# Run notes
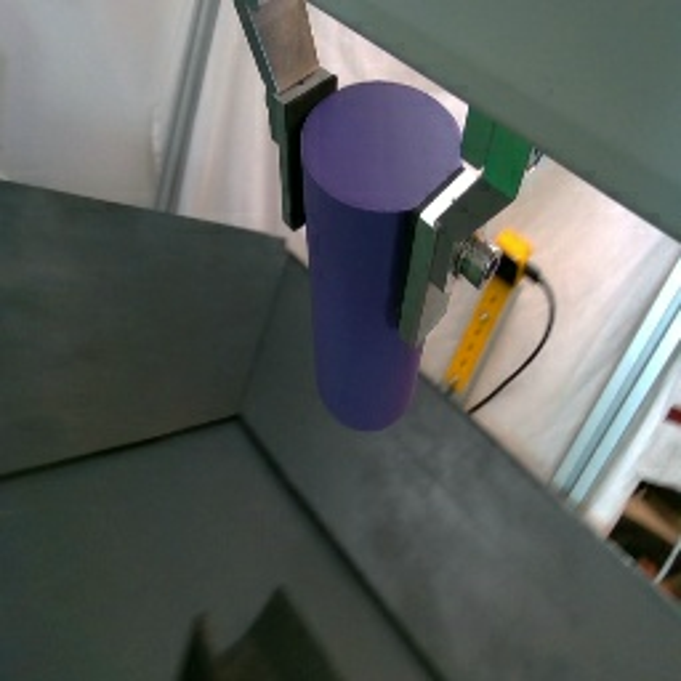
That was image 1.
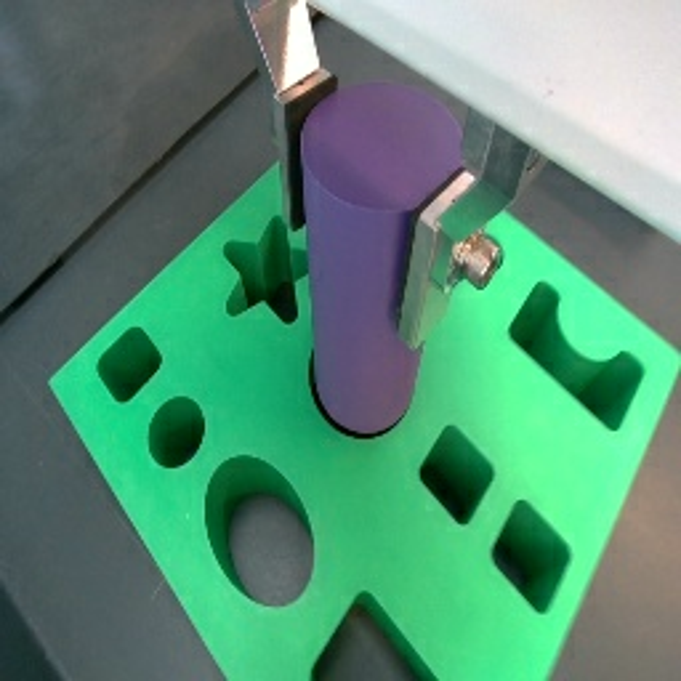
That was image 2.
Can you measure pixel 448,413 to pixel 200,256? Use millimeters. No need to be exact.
148 mm
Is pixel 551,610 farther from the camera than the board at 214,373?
no
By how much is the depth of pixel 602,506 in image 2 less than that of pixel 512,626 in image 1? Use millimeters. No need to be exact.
246 mm
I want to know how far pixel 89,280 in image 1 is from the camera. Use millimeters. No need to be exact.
438 mm
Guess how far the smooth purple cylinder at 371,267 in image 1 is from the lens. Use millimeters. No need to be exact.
125 mm
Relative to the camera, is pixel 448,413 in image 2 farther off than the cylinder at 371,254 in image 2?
yes
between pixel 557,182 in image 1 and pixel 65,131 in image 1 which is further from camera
pixel 65,131 in image 1
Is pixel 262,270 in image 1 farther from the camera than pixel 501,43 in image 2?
yes
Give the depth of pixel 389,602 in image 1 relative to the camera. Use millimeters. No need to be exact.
453 mm
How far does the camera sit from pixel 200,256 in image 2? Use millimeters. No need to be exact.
235 mm
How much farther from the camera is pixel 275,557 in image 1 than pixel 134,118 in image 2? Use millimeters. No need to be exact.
135 mm
